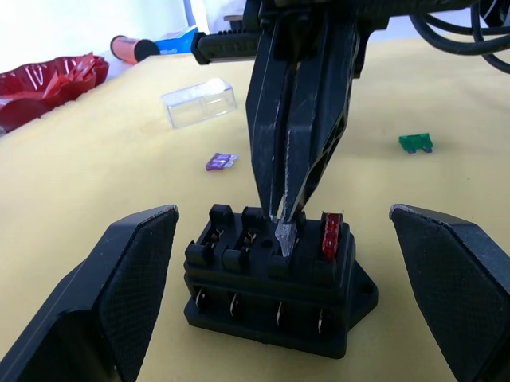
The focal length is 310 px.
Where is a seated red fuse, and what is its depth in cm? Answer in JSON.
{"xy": [331, 236], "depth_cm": 10.7}
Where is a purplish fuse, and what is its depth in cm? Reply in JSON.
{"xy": [221, 161], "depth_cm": 23.0}
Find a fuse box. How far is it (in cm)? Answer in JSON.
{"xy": [275, 279], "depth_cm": 10.9}
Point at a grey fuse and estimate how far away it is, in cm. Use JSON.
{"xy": [284, 236], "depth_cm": 10.9}
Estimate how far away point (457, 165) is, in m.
0.184
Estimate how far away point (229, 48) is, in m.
0.153
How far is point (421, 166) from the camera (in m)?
0.189
